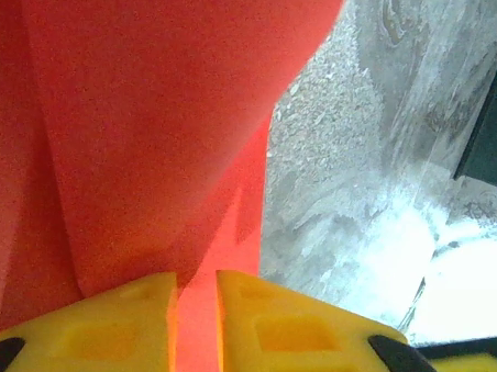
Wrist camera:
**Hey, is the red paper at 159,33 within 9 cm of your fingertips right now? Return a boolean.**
True

